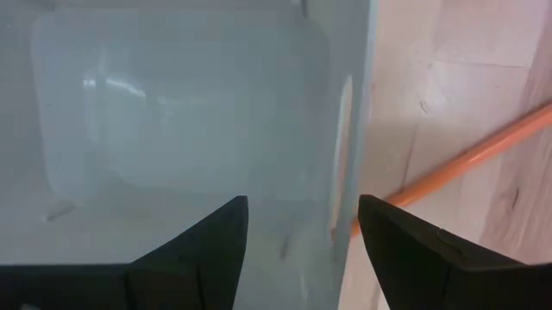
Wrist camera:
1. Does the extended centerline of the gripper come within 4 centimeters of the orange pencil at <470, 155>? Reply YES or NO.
NO
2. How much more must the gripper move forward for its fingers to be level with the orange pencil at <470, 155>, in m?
~0.035 meters
